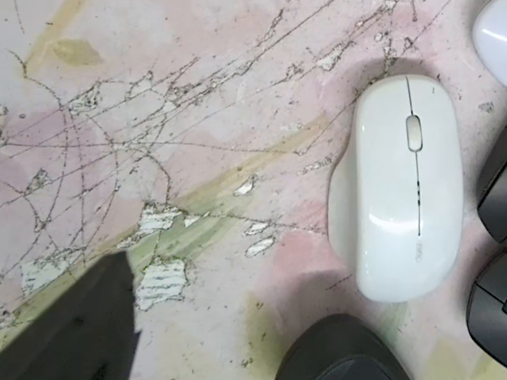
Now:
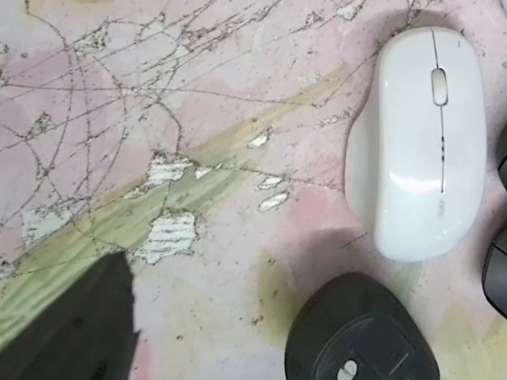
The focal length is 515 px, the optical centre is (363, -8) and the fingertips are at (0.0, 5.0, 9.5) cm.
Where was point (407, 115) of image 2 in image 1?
[384, 160]
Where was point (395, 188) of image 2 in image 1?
[375, 230]
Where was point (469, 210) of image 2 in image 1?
[450, 250]
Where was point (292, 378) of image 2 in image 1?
out of view
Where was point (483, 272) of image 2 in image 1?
[467, 310]
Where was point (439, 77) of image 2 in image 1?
[414, 123]
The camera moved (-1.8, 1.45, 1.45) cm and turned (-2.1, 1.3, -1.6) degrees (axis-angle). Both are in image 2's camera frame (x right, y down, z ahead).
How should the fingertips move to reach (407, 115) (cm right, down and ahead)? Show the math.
Same point in image 1: (384, 160)
Lens distortion: small
Without the rotation = (384, 160) rotated by (2.1, -1.3, 1.6) degrees = (368, 140)
Shift in x = 368 - 407 = -39 px
Pixels from centre = 368 - 363 = 5 px
Depth = (focal length * move right - pixels from centre * move ahead) / shift = (515 * (-1.8) - 5 * 1.45) / (-39) = (-927 - 7.25) / (-39) = -934.25 / (-39) = 24.0 cm
Right of the camera ≈ 2.1 cm
Down from the camera ≈ 5.4 cm
From the fingertips = (right, down, depth) - fingertips = (2.1, 5.4, 24.0) - (0.0, 5.0, 9.5) = (2.1, 0.4, 14.5) cm
Between the fingers? no
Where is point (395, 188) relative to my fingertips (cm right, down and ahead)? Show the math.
Same point in image 1: (375, 230)
Lens distortion: small
Without the rotation = (375, 230) rotated by (2.1, -1.3, 1.6) degrees = (357, 208)
Shift in x = 357 - 395 = -38 px
Pixels from centre = 357 - 363 = -6 px
Depth = (focal length * move right - pixels from centre * move ahead) / shift = (515 * (-1.8) - (-6) * 1.45) / (-38) = (-927 - (-8.7)) / (-38) = -918.3 / (-38) = 24.2 cm
Right of the camera ≈ 1.5 cm
Down from the camera ≈ 8.6 cm
From the fingertips = (right, down, depth) - fingertips = (1.5, 8.6, 24.2) - (0.0, 5.0, 9.5) = (1.5, 3.6, 14.7) cm
Between the fingers? no
